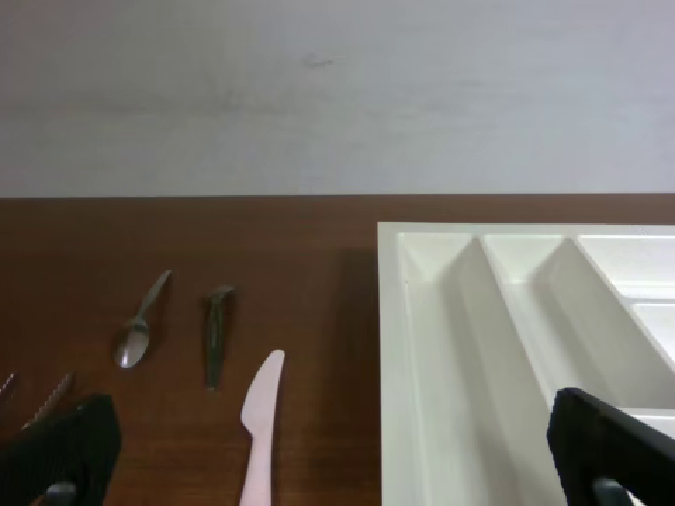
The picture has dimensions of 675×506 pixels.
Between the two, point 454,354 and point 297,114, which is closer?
point 454,354

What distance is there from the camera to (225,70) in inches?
21.47

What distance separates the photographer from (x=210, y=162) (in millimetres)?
599

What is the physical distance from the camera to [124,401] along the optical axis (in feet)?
1.04

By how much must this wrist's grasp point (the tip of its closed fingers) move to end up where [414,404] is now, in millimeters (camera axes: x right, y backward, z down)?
(42, -146, 46)

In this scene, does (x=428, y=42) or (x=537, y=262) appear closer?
(x=537, y=262)

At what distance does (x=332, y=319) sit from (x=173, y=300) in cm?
14.9

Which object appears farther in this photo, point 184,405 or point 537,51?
point 537,51

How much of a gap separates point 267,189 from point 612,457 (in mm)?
572

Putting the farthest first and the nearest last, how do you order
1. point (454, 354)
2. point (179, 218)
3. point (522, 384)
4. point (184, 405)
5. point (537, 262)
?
1. point (179, 218)
2. point (537, 262)
3. point (454, 354)
4. point (184, 405)
5. point (522, 384)

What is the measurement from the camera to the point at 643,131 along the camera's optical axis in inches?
22.49

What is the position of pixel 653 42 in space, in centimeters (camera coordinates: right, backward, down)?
(36.7, -52.5, -24.4)

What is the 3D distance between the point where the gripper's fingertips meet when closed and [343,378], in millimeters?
242

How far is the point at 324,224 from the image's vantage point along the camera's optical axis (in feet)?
1.79

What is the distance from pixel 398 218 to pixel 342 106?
156mm

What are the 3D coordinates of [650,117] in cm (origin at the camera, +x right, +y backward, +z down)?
(39.0, -56.4, -16.9)

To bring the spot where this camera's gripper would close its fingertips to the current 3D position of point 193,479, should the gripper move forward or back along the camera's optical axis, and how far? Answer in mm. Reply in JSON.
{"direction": "forward", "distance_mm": 168}

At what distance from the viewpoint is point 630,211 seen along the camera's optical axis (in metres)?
0.56

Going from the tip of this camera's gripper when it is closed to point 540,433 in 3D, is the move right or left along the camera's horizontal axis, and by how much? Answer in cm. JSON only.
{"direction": "right", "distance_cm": 11.5}

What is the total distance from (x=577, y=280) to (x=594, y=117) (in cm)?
28.7

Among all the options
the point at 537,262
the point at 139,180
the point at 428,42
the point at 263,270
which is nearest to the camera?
the point at 537,262

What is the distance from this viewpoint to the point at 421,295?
0.42 meters

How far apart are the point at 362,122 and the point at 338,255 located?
19.1cm

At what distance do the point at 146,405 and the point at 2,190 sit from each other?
1.612 ft

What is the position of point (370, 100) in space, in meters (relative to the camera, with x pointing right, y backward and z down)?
(0.040, -0.559, -0.187)

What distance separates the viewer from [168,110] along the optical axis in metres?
0.57

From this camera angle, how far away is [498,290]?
13.93 inches
